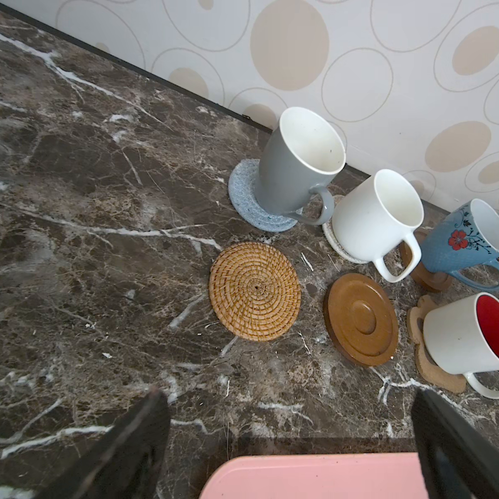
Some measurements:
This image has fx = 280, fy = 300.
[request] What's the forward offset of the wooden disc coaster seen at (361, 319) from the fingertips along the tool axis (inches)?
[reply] 8.6 inches.
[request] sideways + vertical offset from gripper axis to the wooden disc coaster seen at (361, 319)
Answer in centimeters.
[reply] Right 9.1 centimeters, down 14.5 centimeters.
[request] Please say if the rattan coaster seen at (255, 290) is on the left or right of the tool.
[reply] Left.
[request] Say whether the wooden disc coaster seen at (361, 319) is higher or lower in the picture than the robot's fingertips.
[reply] Higher.
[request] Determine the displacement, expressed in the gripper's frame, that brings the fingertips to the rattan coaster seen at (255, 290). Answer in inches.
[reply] Left 1.4 inches, down 3.4 inches, forward 7.6 inches.
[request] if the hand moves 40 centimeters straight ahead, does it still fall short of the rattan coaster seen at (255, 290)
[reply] No.
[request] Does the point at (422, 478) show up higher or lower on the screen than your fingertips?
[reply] Lower.
